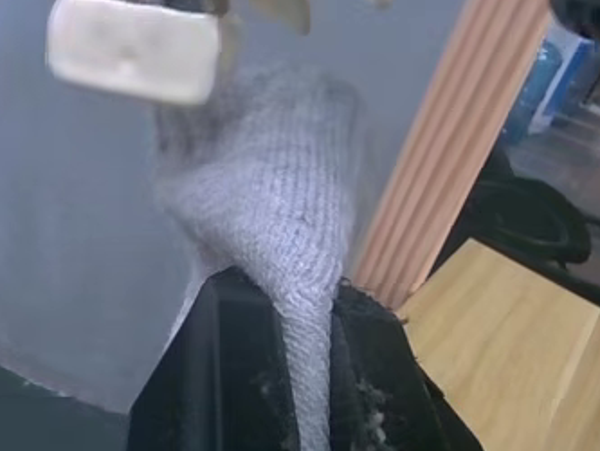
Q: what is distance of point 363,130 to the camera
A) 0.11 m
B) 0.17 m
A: A
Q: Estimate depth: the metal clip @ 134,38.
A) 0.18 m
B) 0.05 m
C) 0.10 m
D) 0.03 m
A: C
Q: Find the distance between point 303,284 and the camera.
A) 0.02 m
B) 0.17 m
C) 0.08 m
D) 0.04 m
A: C
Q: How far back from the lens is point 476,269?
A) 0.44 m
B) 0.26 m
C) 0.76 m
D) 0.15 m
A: A
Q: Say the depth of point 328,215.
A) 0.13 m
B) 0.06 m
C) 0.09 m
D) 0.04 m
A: C
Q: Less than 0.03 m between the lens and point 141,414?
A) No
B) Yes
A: A
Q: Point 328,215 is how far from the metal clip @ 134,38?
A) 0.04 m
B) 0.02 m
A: A
